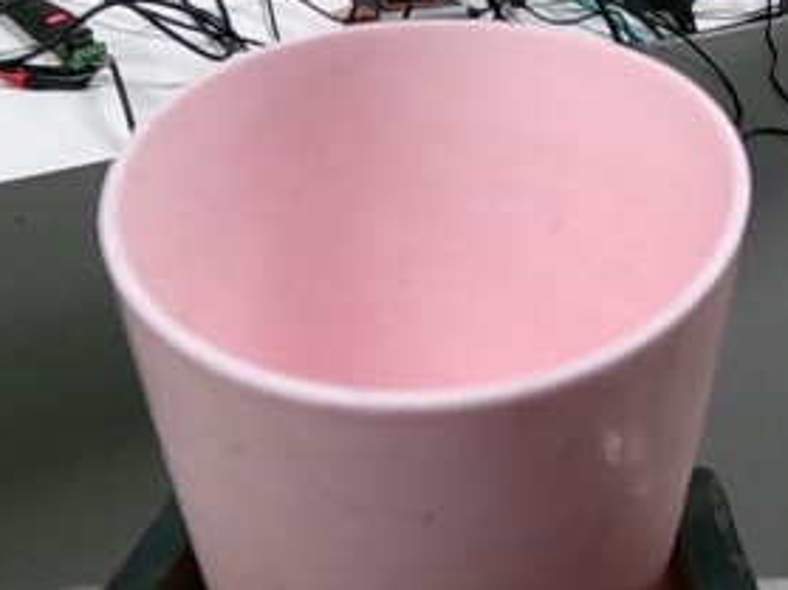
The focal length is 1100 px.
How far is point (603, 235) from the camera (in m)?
0.142
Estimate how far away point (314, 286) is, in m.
0.151
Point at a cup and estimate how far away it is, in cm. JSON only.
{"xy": [419, 258], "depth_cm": 15.5}
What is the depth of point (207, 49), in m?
0.843
